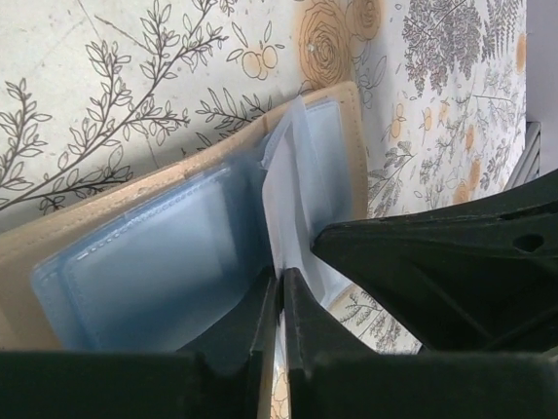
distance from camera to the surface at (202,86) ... 13.6 centimeters.
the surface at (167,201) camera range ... 11.7 centimeters.
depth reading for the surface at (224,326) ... 9.0 centimeters.
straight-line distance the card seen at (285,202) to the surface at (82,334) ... 7.8 centimeters.
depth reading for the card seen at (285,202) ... 15.1 centimeters.
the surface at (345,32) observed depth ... 19.4 centimeters.
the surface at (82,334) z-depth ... 10.1 centimeters.
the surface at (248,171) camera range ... 14.1 centimeters.
